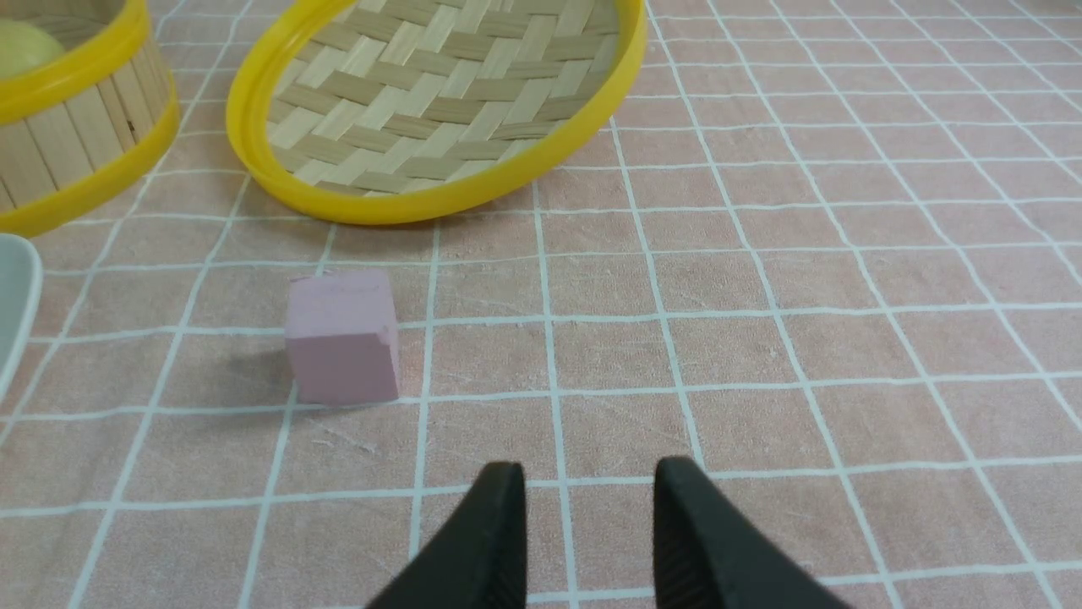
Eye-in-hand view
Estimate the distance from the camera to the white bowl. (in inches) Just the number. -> 11.8
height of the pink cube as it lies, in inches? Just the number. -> 1.4
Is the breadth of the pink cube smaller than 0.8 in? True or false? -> false
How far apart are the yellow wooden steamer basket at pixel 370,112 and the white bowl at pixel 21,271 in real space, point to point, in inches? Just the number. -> 7.3
